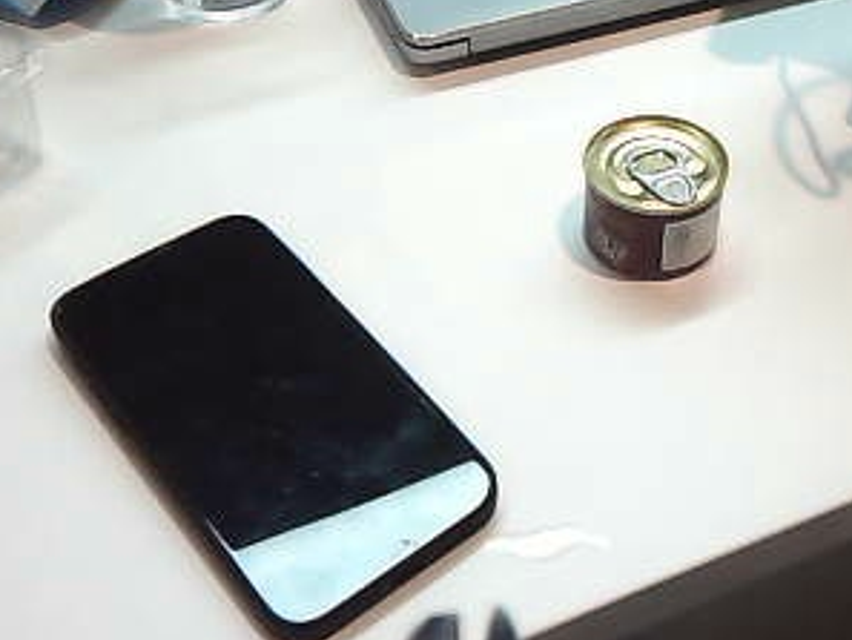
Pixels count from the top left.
Hey, how wide's the black smartphone at 325,480?
1. 1.8 centimetres
2. 17.3 centimetres
3. 3.8 centimetres
4. 8.1 centimetres

4.

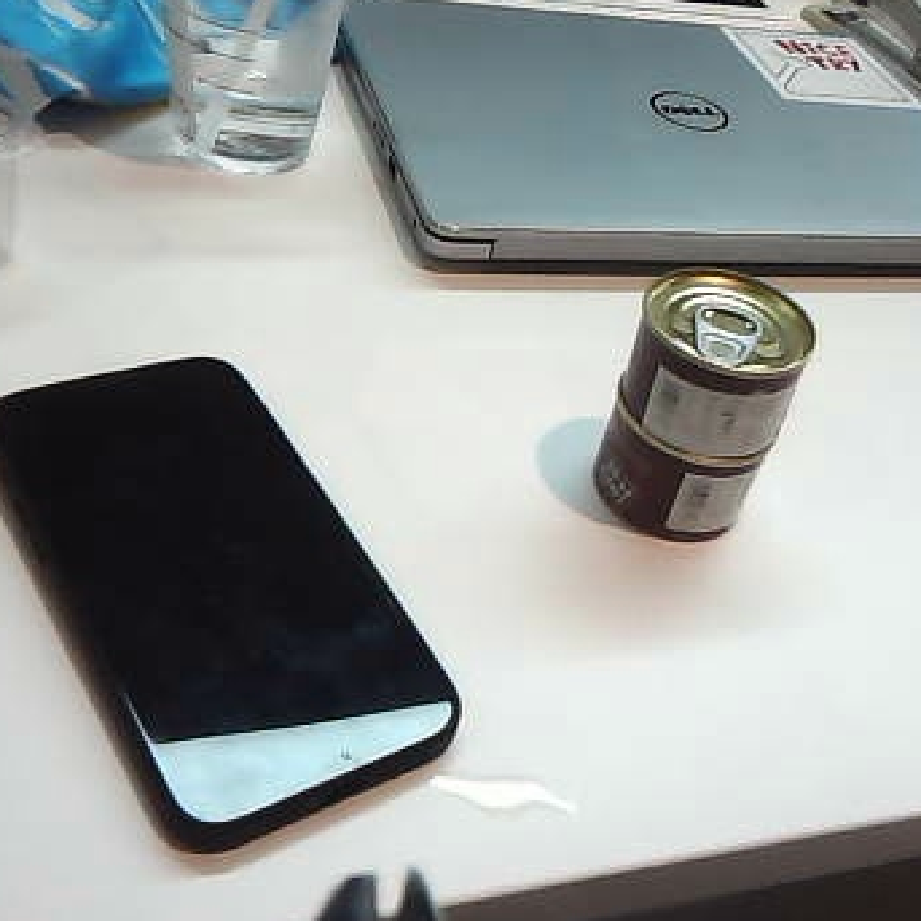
Hey, how wide's the can at 723,347?
1. 9.7 centimetres
2. 4.9 centimetres
3. 19.3 centimetres

2.

